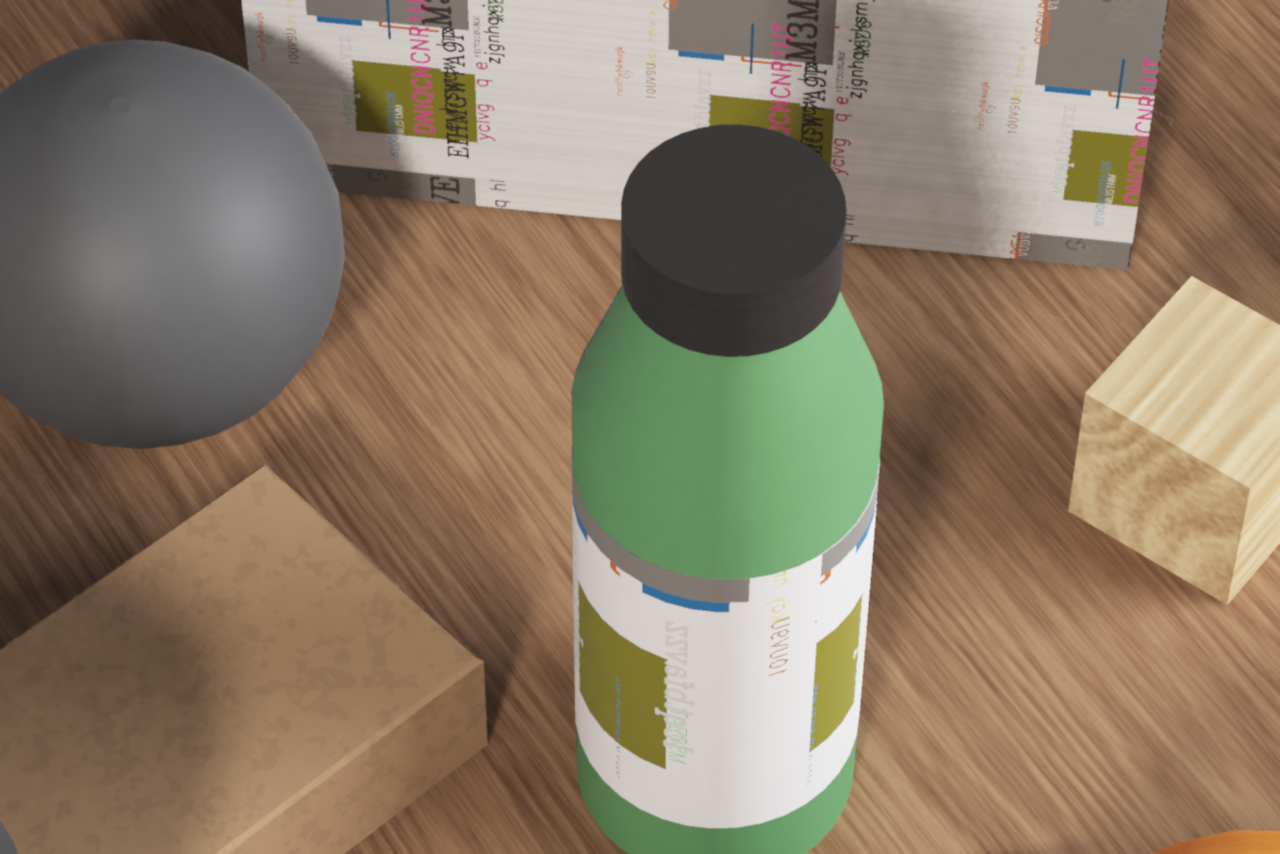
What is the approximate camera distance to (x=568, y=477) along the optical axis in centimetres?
68.1

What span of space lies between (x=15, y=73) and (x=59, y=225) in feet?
0.357

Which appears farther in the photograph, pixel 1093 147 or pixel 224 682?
pixel 1093 147

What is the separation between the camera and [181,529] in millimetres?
643

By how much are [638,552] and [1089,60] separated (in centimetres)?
14.5

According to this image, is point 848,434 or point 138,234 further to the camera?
point 138,234

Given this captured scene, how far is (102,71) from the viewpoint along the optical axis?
64.8cm

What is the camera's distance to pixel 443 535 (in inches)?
26.51

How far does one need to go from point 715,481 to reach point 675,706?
0.173 feet

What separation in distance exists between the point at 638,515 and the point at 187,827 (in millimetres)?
93

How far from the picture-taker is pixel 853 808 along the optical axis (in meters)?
0.641

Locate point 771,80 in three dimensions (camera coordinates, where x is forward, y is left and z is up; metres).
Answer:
(0.683, -0.022, 0.058)

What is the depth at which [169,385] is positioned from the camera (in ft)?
2.117

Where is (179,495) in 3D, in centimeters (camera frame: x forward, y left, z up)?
(67.8, 7.6, -1.1)

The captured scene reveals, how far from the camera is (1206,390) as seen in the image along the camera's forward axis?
0.653 metres

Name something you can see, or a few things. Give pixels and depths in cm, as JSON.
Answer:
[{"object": "bottle", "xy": [723, 506], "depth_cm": 55.9}]

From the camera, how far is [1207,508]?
2.137 ft

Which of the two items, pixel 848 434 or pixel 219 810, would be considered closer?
pixel 848 434
